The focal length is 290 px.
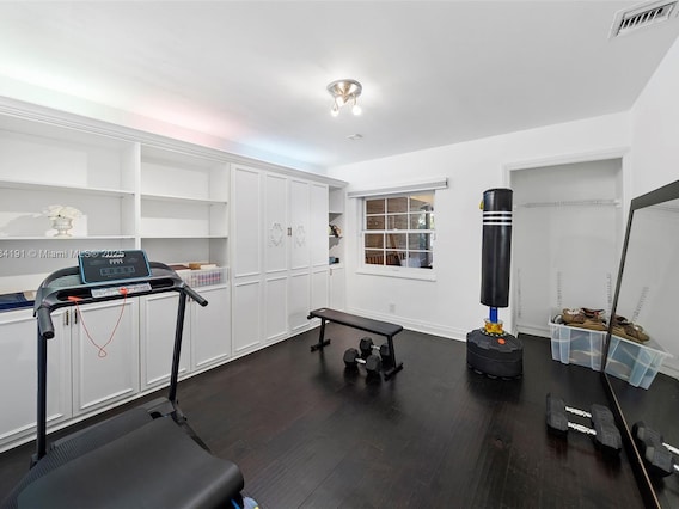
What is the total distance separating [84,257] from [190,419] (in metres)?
1.44

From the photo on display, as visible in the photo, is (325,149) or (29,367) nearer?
(29,367)

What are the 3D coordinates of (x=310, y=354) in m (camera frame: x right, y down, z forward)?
(-0.34, 1.19, 3.53)

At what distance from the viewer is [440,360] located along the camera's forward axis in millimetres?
3272

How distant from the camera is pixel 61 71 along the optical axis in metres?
2.33

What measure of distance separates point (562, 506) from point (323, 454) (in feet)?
4.44

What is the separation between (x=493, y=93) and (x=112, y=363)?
3.98 meters

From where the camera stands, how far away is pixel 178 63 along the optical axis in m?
2.17

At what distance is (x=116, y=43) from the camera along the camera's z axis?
197 centimetres

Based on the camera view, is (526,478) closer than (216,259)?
Yes

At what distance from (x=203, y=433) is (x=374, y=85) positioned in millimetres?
2994

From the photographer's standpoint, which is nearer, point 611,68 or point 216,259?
point 611,68

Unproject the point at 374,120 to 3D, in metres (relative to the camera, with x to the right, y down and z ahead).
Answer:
(0.39, -1.44, 3.12)

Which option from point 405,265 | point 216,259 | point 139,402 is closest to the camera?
point 139,402

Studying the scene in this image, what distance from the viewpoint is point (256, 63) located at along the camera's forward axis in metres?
2.15

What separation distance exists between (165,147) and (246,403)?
2466mm

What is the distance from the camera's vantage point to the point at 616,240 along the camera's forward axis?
3229 millimetres

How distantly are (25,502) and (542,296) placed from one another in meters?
4.79

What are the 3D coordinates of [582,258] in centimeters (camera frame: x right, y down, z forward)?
(306, 5, 352)

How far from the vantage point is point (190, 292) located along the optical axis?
1953 millimetres

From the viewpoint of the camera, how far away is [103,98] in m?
2.75

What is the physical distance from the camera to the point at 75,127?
2.36 meters

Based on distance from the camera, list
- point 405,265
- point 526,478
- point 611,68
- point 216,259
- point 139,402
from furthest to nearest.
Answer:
point 405,265
point 216,259
point 139,402
point 611,68
point 526,478
